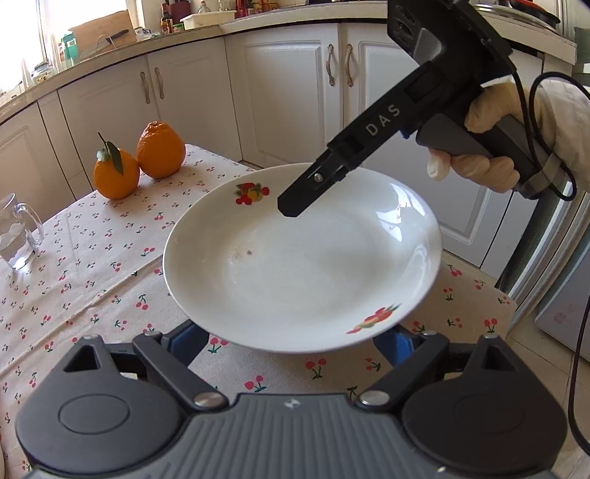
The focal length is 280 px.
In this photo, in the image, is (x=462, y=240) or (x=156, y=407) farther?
(x=462, y=240)

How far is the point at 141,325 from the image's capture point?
20.8 centimetres

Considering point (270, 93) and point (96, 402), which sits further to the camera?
point (270, 93)

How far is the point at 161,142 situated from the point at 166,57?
2.752 ft

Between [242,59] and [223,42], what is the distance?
150 mm

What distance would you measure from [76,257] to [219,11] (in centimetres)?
125.1

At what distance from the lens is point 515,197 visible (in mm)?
582

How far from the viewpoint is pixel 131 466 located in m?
0.03

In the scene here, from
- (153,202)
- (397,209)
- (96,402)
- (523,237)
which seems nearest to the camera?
(96,402)

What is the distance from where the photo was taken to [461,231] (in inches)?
30.48

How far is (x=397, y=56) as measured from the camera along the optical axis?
613 millimetres

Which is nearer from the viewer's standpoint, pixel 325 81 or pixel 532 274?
pixel 532 274

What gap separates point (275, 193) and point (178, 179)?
0.24 m

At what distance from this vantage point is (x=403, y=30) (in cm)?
15.5

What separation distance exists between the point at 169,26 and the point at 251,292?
1610mm

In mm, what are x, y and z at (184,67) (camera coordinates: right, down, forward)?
(-458, -730, 962)

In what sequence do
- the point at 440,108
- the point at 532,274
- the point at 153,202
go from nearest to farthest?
the point at 440,108 → the point at 153,202 → the point at 532,274

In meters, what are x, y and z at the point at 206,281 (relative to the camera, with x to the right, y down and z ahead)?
(-0.053, 0.025, 0.162)

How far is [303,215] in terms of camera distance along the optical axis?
8.97 inches

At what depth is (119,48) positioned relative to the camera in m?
0.70

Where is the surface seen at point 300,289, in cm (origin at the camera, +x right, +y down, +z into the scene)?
(0.3, 3.0, 16.7)

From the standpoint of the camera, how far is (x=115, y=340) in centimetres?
19.4

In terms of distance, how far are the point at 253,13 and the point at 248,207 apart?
151.8cm
